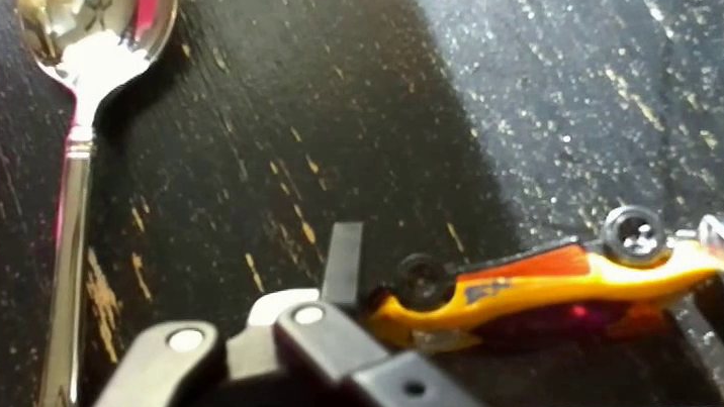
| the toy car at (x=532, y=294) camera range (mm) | 148 |
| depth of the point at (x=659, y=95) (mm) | 192 |
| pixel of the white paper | not in the image |
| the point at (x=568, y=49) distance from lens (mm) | 199 |
